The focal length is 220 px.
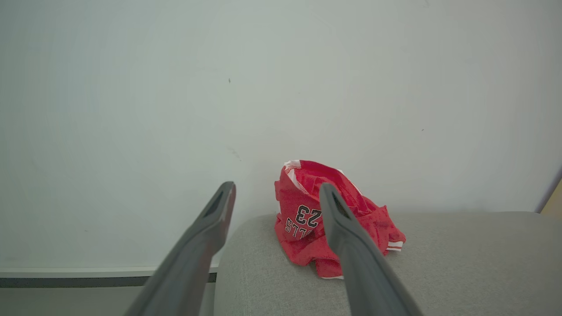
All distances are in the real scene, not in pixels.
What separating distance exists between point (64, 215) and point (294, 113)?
2.045ft

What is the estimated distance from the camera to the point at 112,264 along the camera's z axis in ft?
1.94

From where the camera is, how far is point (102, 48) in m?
0.39

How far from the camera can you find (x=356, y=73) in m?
0.51

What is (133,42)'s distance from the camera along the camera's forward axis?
15.73 inches

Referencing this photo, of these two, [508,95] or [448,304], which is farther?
[508,95]

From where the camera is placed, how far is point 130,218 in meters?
0.55

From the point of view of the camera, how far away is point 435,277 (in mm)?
311

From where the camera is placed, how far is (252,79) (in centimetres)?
47.3

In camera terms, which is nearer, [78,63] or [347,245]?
[347,245]

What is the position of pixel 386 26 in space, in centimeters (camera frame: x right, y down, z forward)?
(25.0, -34.5, 47.9)

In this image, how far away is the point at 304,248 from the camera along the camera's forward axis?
0.32 metres

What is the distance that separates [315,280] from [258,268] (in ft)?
0.29

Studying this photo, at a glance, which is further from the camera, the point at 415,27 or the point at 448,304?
the point at 415,27

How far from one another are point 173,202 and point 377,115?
588mm

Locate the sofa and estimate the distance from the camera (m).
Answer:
[460, 263], 0.343 m

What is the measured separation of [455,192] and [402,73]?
0.53 meters

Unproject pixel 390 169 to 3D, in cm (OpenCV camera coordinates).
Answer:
(34.5, -1.8, 65.4)
